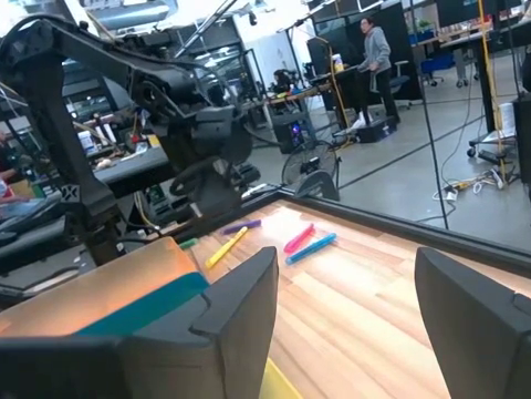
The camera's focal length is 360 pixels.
(1) how far is the blue marker at pixel 330,238 in front of gripper along the direction its pointing
Solution: Approx. 40 centimeters.
